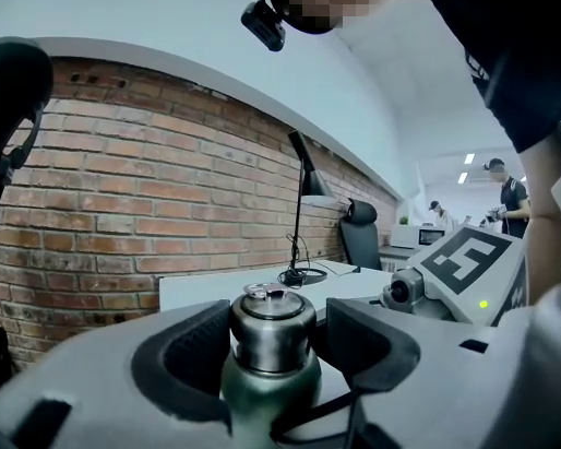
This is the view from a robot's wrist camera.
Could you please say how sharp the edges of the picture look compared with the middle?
Somewhat blurrier at the edges
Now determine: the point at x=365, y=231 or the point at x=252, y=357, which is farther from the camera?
The point at x=365, y=231
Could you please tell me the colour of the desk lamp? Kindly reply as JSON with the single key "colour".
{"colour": "black"}
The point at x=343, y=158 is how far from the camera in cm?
116.0 cm
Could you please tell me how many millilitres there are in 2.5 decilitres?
250 millilitres
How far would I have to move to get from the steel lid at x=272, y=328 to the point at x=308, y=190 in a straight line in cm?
53.9 cm
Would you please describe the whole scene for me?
A gripper is holding a green bottle with a shiny metal top in an indoor workspace. Behind it are a white table with a lamp, an office chair and a brick wall with a white upper section. Some people are visible on the right, along with a second device bearing a black and white square marker.
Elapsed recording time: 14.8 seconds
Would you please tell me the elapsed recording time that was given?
The elapsed recording time is 14.8 seconds.
